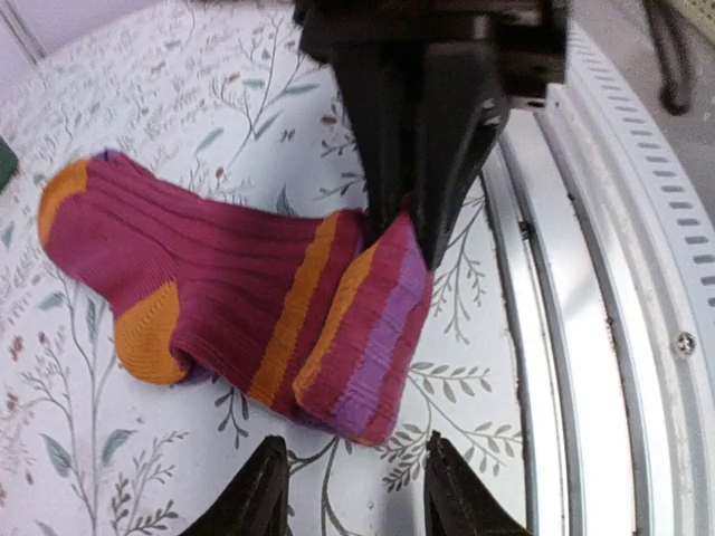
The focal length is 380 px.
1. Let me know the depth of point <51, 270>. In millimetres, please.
About 193 millimetres
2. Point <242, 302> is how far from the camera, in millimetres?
About 149 millimetres
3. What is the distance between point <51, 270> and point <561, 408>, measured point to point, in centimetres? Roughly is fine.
About 29 centimetres
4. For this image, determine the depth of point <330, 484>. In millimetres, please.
About 119 millimetres
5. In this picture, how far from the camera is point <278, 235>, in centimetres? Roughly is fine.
About 17 centimetres
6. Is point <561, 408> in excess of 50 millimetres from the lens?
Yes
